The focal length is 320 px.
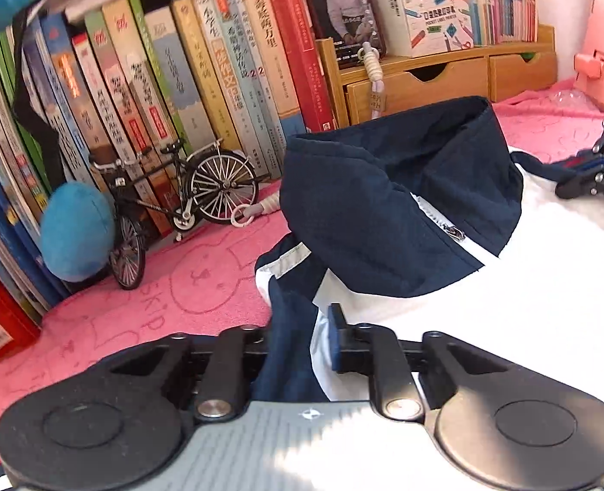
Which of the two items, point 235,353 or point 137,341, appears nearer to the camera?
point 235,353

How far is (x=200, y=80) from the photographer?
0.256 metres

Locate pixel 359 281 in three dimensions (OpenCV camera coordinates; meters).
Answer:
(0.031, 0.019, 0.171)

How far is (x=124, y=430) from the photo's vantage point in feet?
0.154

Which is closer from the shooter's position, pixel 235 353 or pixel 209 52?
pixel 235 353

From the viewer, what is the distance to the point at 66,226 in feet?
0.610

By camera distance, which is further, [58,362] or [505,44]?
[505,44]

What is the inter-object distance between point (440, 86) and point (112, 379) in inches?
14.96

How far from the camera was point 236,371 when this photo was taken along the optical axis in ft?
0.241

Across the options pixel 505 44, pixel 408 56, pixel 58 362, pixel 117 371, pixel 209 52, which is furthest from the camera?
pixel 505 44

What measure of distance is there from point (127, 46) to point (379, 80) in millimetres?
225

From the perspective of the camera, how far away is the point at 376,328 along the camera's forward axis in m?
0.103

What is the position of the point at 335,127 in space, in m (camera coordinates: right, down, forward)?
(0.032, -0.114, 0.295)

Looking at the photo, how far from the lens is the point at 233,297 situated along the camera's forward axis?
205mm

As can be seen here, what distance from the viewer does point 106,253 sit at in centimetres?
21.7

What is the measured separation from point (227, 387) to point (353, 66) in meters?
0.314

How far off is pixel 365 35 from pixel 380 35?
0.076 feet

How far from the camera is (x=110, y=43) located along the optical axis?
0.625 feet

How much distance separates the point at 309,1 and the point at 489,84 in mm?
263

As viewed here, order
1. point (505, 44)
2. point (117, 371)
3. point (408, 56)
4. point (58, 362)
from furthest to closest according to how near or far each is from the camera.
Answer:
point (505, 44), point (408, 56), point (58, 362), point (117, 371)

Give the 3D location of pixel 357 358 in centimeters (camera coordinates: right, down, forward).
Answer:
(1.7, 3.5, 9.3)

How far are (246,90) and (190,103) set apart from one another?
53mm

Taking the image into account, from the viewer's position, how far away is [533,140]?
0.273 meters
